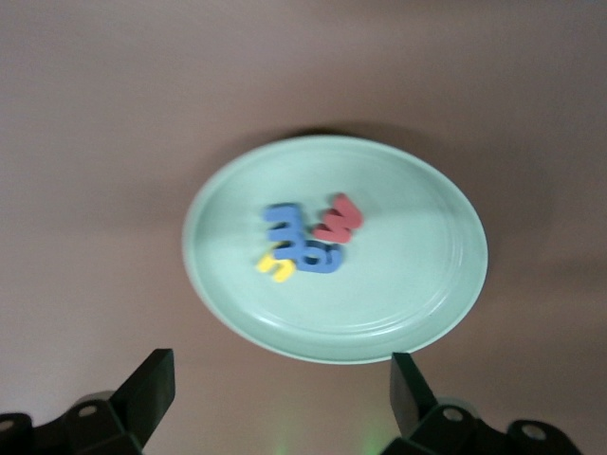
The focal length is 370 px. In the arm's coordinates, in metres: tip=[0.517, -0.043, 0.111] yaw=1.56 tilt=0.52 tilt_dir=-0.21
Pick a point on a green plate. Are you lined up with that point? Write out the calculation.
Green plate: at (410, 277)
Going straight down, the gripper lands at: (307, 231)
Offset right in the picture ≈ 0.075 m
Offset up in the picture ≈ -0.038 m
Picture right, in the arm's axes = (cos(yaw), sin(yaw)) = (cos(1.56), sin(1.56)) = (0.011, 1.000)
Picture up, in the arm's axes = (-sin(yaw), cos(yaw)) = (-1.000, 0.011)
Move = offset right × picture right + offset up × picture up = 0.075 × (0.011, 1.000) + (-0.038) × (-1.000, 0.011) = (0.039, 0.075) m
New position = tip + move = (0.517, -0.043) + (0.039, 0.075) = (0.556, 0.032) m
Distance to move = √(0.039² + 0.075²) = 0.085 m
Lined up (within 0.02 m)? 0.085 ≥ 0.02, so no
